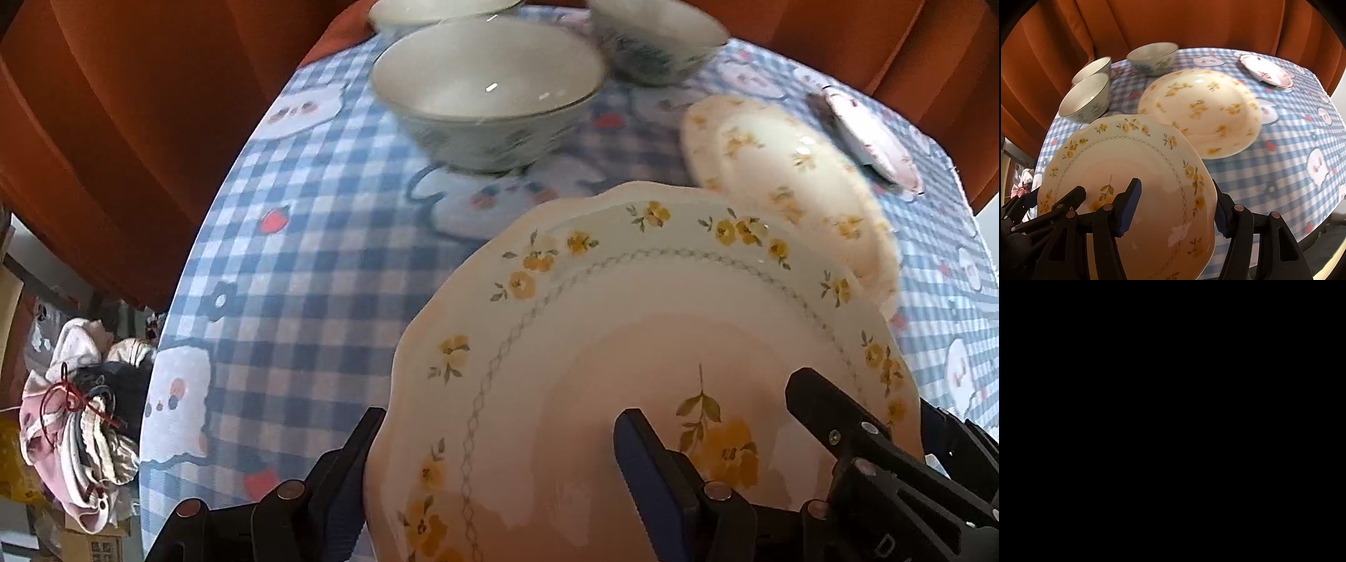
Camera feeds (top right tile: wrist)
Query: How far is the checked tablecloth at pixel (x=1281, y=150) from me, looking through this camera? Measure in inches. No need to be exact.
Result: roughly 7 inches
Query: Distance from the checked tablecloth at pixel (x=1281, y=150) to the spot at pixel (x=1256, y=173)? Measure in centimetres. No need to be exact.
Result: roughly 8 centimetres
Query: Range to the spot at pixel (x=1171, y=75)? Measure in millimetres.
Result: roughly 242 millimetres
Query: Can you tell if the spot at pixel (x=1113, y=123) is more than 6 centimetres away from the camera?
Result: yes
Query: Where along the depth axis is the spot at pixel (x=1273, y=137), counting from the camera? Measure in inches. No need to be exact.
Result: roughly 8 inches
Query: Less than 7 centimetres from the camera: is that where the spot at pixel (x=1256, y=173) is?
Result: no
